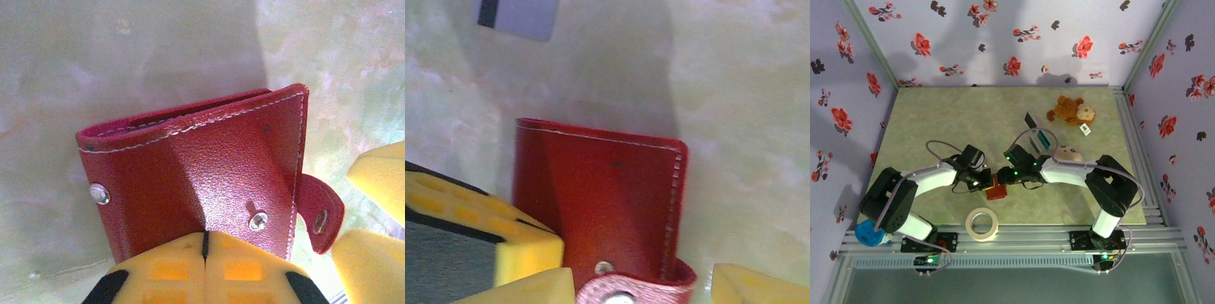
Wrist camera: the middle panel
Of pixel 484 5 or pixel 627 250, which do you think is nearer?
pixel 627 250

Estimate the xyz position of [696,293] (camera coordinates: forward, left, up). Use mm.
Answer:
(122, -33, -52)

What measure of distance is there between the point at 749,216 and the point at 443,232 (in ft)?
0.303

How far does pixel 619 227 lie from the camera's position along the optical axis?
0.119m

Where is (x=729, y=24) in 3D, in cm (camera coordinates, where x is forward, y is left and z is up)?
(10.9, -4.1, 4.3)

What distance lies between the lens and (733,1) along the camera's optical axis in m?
0.108

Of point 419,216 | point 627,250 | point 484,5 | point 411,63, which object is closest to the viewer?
point 419,216

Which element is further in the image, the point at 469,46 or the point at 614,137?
the point at 469,46

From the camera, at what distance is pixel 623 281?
0.351 ft

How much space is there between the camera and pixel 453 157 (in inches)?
7.56

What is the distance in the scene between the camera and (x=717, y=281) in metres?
0.085

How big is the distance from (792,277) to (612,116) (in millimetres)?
86

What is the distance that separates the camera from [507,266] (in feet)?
0.330

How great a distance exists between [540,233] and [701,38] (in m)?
0.089

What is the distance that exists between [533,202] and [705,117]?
0.239ft

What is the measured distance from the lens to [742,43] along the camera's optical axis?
0.107 m

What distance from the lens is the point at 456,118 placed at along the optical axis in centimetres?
18.8

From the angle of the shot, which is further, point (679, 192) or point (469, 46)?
point (469, 46)

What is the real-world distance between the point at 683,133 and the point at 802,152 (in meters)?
0.040

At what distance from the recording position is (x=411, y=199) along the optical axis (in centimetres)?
10.2

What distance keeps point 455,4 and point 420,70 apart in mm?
46

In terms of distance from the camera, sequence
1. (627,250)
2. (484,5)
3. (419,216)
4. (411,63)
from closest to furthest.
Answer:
(419,216) < (627,250) < (484,5) < (411,63)

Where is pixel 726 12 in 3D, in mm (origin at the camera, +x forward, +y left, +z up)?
(109, -40, 47)
